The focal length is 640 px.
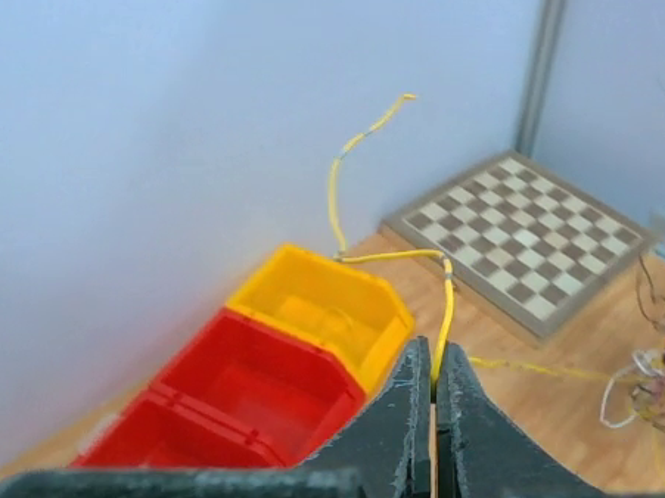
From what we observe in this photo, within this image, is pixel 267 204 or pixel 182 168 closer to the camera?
pixel 182 168

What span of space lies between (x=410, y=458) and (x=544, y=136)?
104.0 cm

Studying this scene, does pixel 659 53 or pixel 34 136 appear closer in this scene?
pixel 34 136

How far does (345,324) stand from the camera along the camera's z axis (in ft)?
2.59

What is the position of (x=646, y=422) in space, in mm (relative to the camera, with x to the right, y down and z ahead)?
(358, 199, 675)

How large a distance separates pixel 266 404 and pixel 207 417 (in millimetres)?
108

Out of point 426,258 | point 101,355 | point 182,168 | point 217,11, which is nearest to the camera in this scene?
point 217,11

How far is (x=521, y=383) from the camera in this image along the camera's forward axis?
2.365ft

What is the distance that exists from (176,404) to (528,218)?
21.46 inches

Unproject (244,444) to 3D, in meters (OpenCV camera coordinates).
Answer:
(-0.079, 0.179, 0.595)

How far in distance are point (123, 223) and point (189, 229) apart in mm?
75

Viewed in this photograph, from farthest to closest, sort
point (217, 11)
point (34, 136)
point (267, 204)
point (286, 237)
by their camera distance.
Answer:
point (286, 237) > point (267, 204) > point (217, 11) > point (34, 136)

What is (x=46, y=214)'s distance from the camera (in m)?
0.58

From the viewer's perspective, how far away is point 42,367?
653 millimetres

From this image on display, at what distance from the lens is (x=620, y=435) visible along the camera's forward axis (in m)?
0.66

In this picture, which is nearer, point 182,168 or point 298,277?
point 182,168

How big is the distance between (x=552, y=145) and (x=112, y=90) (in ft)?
2.35

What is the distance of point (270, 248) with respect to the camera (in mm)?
790

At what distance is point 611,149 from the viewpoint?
3.112 feet

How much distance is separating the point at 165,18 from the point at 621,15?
619 millimetres

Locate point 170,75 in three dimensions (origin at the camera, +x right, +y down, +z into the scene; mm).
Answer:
(-137, -149, 589)

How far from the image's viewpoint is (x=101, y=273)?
644mm

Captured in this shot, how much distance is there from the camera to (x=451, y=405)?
9.9cm
